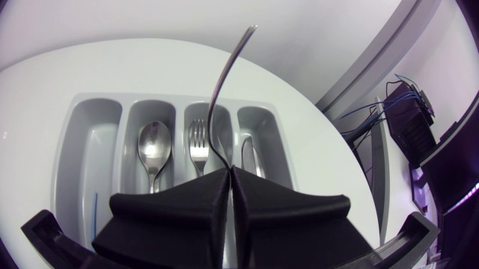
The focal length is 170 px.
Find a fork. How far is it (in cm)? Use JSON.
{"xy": [198, 138], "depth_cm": 21.4}
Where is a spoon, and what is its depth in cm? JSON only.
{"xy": [155, 138], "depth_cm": 19.3}
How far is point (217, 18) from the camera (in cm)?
35.4
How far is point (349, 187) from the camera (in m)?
0.279
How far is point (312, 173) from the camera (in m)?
0.270
